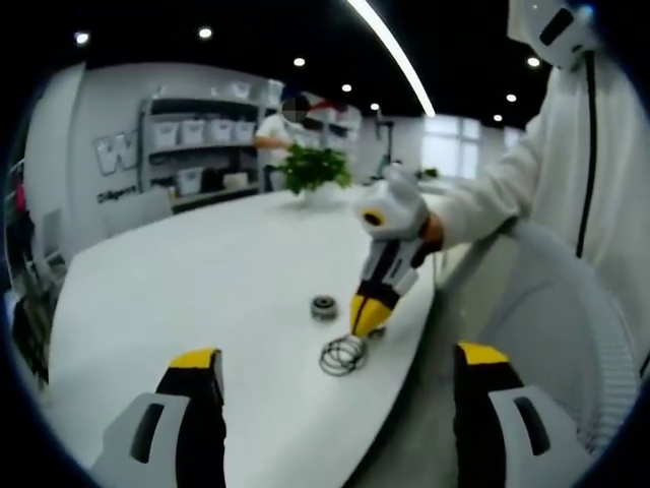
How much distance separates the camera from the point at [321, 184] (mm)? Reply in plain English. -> The point at [321, 184] sits 950 millimetres from the camera.
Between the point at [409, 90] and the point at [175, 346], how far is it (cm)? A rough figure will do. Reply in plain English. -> Between the point at [175, 346] and the point at [409, 90], the distance is 539 centimetres.
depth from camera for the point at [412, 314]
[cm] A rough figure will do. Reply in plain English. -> The point at [412, 314] is at a depth of 32 centimetres.
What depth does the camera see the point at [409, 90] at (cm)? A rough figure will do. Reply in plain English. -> The depth of the point at [409, 90] is 364 centimetres.
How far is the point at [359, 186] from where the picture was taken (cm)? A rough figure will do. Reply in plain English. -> The camera sees the point at [359, 186] at a depth of 192 centimetres.
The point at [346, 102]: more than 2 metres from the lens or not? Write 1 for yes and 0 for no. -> 1
